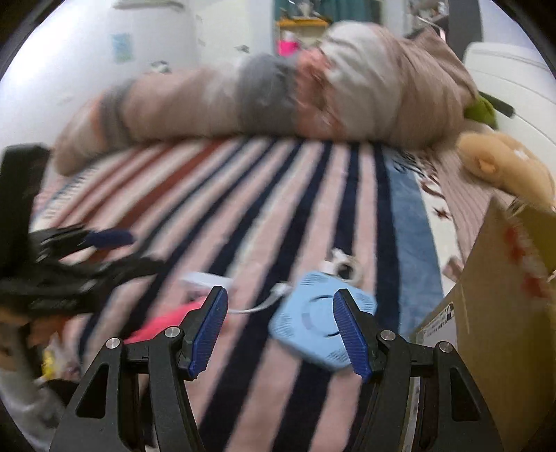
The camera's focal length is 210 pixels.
**Measure pixel x=446, y=334 to pixel x=109, y=172, straight line. Give it in cm. Number only.**
77.2

**At what distance from the camera does pixel x=109, y=172 appear (cm)? Number only.**
47.3

**Given pixel x=376, y=89 and pixel x=243, y=396, return the one farther from the camera.**
pixel x=376, y=89

**Say whether pixel x=311, y=212 sits closer to the lens than pixel x=99, y=188 does. (yes/no)**
yes

**What's the distance from my viewpoint to pixel x=416, y=96 (cm)? Number only.**
32.8

**How far does pixel x=376, y=89 sit from pixel x=311, y=212 (cm)? Number only.**
32.2

